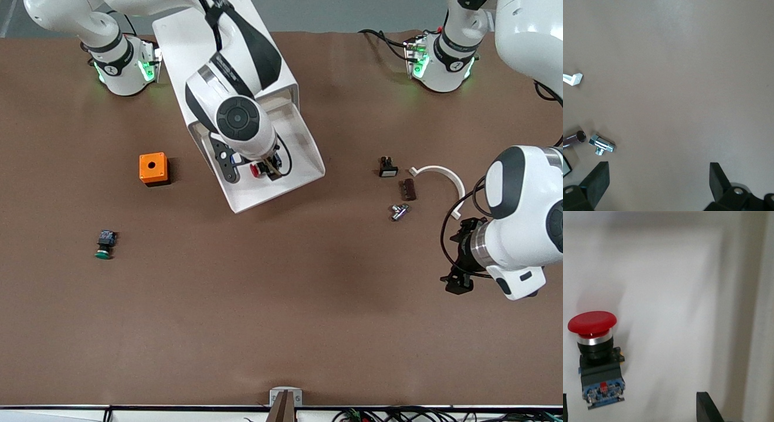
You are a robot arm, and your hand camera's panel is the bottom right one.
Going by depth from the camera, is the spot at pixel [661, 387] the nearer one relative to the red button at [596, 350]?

nope

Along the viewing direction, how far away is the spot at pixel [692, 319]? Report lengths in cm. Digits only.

24.4

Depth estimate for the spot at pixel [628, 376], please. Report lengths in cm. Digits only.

23.9

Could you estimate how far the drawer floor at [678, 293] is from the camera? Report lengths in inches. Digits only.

9.1

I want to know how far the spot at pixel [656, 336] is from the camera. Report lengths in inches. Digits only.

9.3

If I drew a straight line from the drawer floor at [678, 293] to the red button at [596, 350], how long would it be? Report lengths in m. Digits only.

0.102

